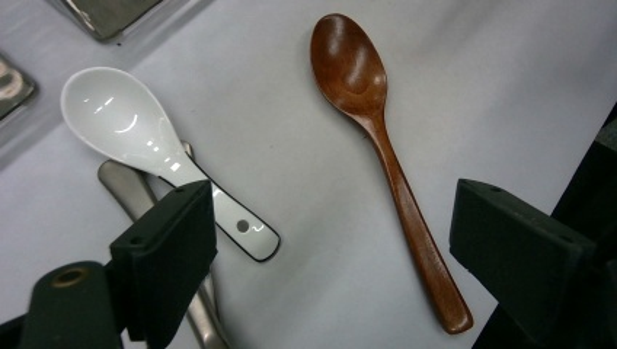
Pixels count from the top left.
whether the spot at pixel (x=591, y=98) is farther from the viewer than the wooden spoon at (x=379, y=146)
(A) Yes
(B) No

A

In this picture, how far from the camera is the white ceramic spoon at (x=146, y=143)?
(A) 16 centimetres
(B) 5 centimetres
(C) 3 centimetres
(D) 9 centimetres

A

Give the range difference of the spot at pixel (x=399, y=22) relative to the spot at pixel (x=120, y=95).
(A) 2 centimetres
(B) 4 centimetres
(C) 1 centimetre

B

In three-dimensional space, how far apart are the metal utensil handle at (x=131, y=192) and the white ceramic spoon at (x=146, y=143)?
(A) 1 centimetre
(B) 3 centimetres
(C) 5 centimetres

B

